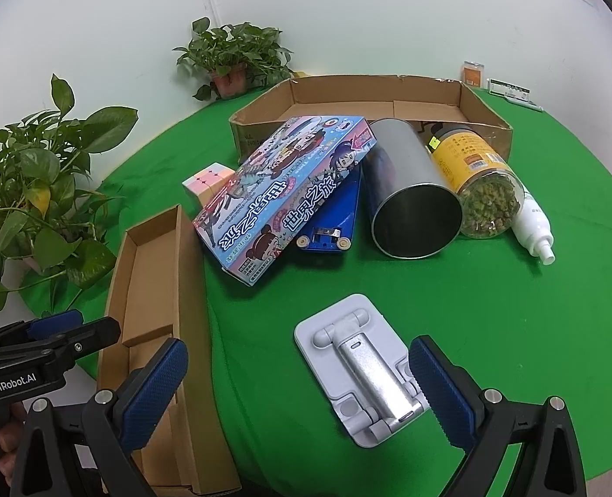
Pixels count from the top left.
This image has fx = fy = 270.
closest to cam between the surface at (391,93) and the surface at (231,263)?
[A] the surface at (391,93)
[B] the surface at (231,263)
[B]
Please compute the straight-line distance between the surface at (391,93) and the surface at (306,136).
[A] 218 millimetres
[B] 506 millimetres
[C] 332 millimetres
[B]
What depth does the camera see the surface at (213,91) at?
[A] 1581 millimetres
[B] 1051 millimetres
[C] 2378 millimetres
[B]
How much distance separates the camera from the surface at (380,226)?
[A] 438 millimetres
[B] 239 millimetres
[B]
